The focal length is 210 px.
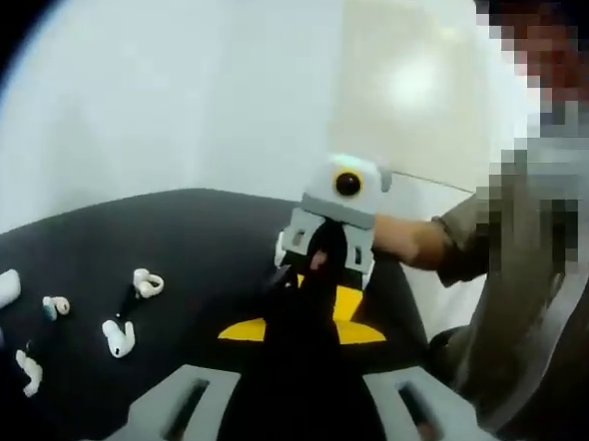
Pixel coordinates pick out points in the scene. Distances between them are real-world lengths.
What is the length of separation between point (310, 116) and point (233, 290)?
2.013 feet

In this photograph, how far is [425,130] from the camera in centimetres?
53.9

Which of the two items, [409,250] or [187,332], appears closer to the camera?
[187,332]

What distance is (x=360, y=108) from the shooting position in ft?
1.90

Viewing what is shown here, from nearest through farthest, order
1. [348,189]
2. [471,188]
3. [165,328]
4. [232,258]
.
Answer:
1. [165,328]
2. [348,189]
3. [232,258]
4. [471,188]

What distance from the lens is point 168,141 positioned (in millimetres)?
608

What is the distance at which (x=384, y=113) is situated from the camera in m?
0.56

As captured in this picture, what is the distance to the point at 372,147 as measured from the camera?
603 millimetres

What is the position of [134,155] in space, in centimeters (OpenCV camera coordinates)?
(-49.5, -20.1, 48.9)

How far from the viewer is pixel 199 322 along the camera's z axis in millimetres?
123

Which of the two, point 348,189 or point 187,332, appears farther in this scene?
point 348,189

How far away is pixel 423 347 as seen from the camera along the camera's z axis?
112 millimetres

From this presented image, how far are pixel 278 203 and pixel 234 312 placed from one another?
491 mm

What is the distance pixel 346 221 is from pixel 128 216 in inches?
15.73

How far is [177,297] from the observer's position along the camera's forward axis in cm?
14.3

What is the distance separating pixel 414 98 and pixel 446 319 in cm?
86.1

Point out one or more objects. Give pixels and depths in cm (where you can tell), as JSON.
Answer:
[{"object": "black table", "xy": [177, 237], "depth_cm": 26.1}, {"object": "white case", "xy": [5, 288]}, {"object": "yellow marking", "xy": [348, 315], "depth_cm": 12.6}]

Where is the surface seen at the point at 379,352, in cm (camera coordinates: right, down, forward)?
(3.3, 5.2, 6.7)
